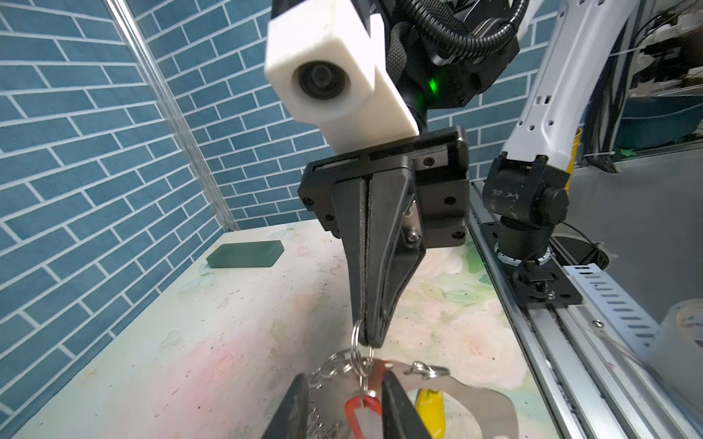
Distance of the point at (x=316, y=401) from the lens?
About 26.6 centimetres.
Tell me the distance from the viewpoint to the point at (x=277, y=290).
About 49.1 centimetres.
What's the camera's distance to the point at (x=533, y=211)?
About 30.2 centimetres.
